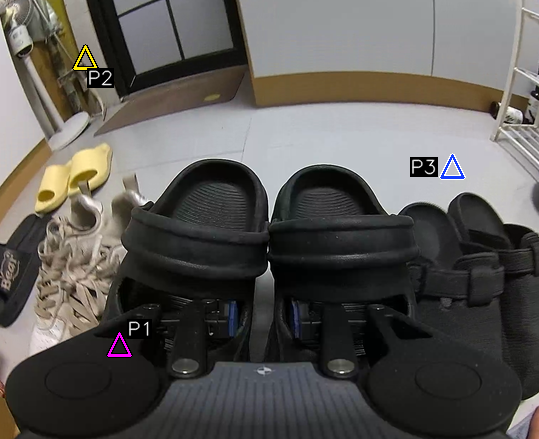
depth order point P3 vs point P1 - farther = Point P3
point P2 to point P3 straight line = 152.0 centimetres
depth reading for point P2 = 87.8 centimetres
